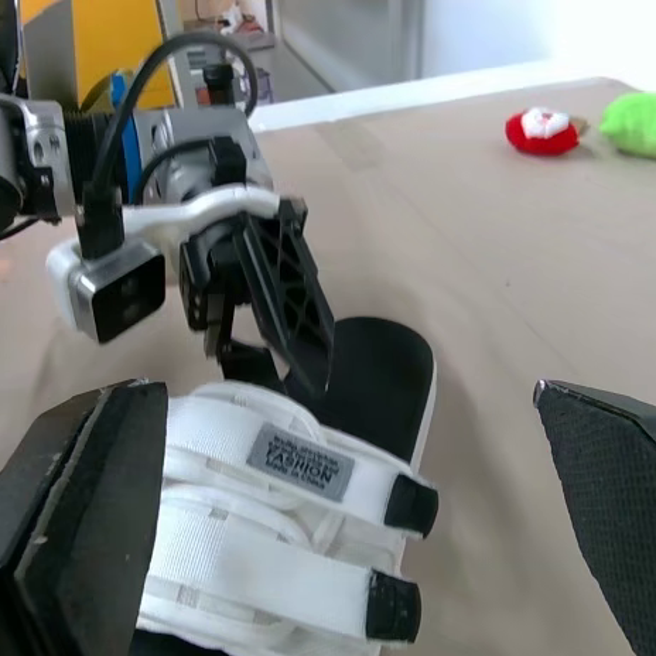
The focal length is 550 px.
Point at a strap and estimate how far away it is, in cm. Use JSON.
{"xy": [214, 554], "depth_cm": 18.1}
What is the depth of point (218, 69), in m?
0.302
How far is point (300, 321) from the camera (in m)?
0.231
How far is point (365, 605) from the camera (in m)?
0.184
